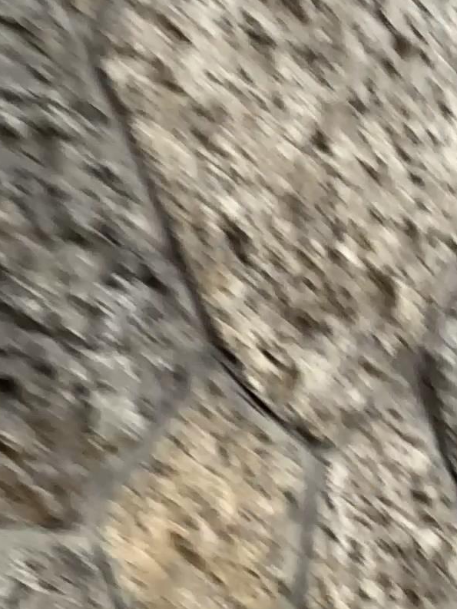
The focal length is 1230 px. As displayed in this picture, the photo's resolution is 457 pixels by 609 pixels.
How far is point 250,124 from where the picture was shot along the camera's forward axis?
1277 mm

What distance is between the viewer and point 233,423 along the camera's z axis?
4.11 feet

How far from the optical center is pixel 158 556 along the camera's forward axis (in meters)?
1.20

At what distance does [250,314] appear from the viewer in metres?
1.27

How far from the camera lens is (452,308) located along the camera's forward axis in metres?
1.42

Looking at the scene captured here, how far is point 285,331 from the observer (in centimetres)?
129

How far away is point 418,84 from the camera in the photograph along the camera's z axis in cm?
140

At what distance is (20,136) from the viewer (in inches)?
44.5
